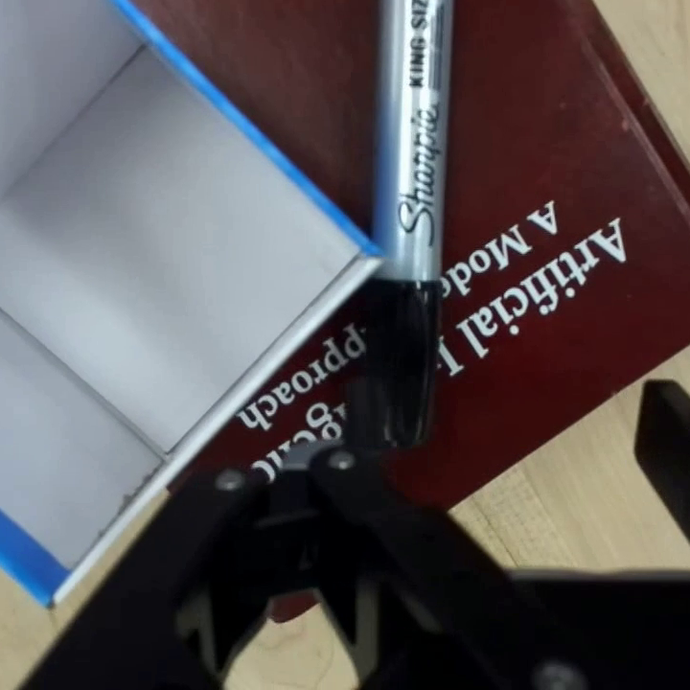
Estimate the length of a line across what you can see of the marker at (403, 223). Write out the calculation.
Real size ≈ 2.0 cm
Edge pixels: (373, 221), (442, 226)
Size in pixels = √((442 − 373)² + (226 − 221)²) = 69 px
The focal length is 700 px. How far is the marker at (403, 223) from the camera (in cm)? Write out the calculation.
Distance = focal length × real size / size in pixels = 700 × 2.0 / 69 = 20.3 cm
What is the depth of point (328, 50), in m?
0.209
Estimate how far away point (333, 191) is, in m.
0.215
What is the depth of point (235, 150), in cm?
21.2
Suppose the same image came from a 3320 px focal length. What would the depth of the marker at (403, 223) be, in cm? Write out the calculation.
Distance = focal length × real size / size in pixels = 3320 × 2.0 / 69 = 96.2 cm
